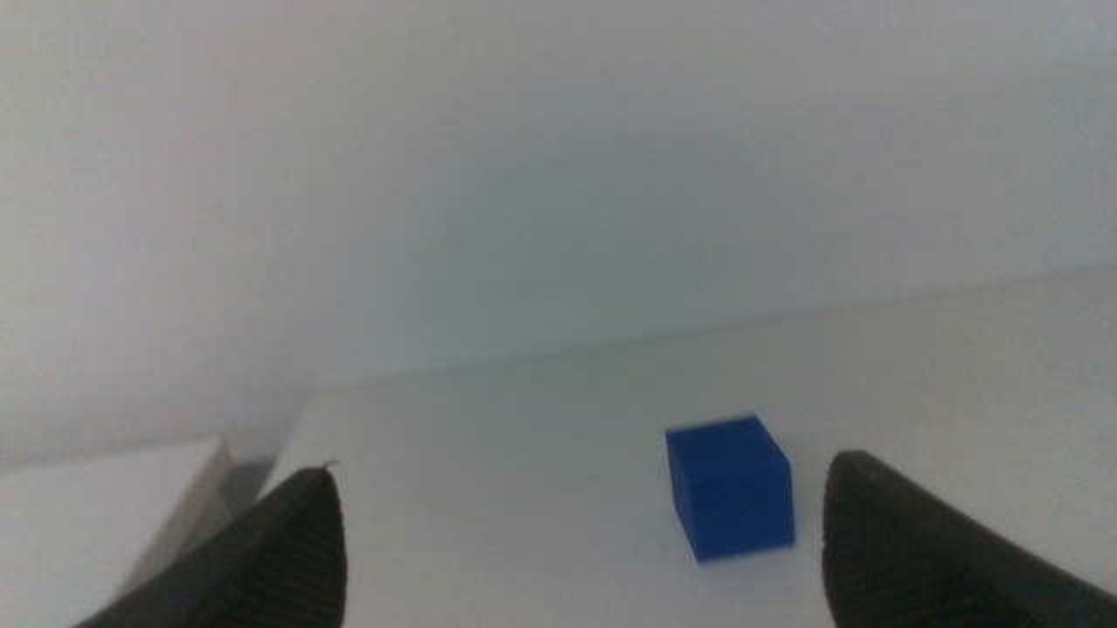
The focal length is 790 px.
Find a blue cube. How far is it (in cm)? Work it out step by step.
Position in the image: (730, 468)
Opposite edges: (721, 423), (744, 551)
Size in pixels = √((744 - 721)² + (551 - 423)²) = 130 px
True size ≈ 6.4 cm
Distance = focal length × true size / size in pixels = 790 × 6.4 / 130 = 38.9 cm
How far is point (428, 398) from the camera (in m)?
0.618
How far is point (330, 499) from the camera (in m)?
0.114
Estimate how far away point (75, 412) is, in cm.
66.0
